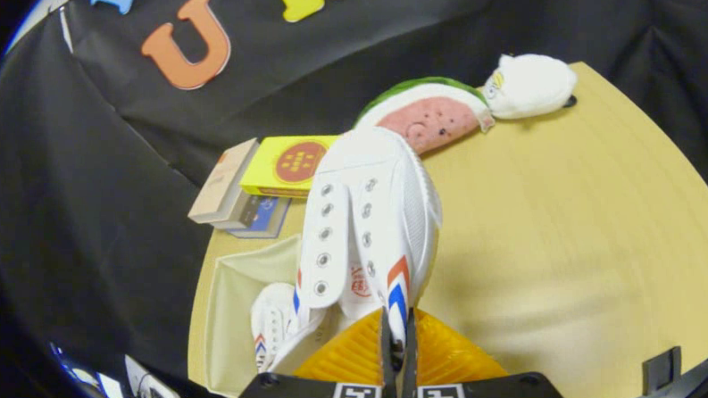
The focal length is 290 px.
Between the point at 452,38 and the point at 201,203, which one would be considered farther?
the point at 201,203

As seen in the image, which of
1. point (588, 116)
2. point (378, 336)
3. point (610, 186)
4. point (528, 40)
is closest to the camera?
point (378, 336)

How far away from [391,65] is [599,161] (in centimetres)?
58.9

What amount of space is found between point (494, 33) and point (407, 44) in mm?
241

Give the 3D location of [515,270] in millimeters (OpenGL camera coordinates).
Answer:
(213, -117, -335)

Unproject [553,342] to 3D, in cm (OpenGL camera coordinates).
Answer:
(22.3, -20.6, -23.9)

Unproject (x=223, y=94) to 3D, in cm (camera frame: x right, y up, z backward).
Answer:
(-43.8, 36.9, -80.2)

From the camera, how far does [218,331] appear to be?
34.9cm

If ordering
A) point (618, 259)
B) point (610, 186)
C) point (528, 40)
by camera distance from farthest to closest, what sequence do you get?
point (528, 40), point (610, 186), point (618, 259)

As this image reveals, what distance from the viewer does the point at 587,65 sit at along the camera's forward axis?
50.3 cm

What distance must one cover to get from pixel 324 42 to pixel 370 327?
2.553 ft

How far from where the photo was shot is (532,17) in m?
0.502

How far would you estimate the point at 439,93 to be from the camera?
0.482m

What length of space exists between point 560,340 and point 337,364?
0.307m

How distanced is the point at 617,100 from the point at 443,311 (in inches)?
24.24

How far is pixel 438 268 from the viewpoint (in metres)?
0.405

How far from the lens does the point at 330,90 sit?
779mm

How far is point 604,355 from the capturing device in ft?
0.586

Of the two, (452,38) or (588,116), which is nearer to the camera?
(588,116)

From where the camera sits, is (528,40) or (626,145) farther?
(528,40)

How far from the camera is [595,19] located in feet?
1.394

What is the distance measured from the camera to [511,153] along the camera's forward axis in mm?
469

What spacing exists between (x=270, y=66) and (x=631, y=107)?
936 millimetres
